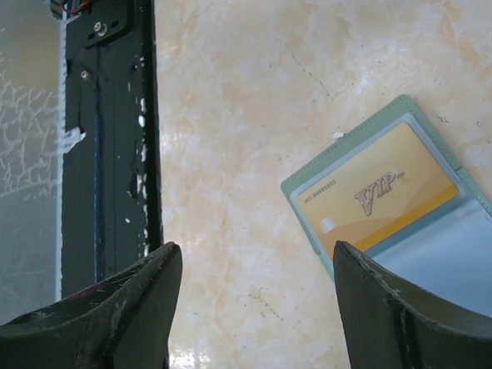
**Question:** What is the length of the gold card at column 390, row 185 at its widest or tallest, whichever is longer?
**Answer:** It's about 8 cm long.

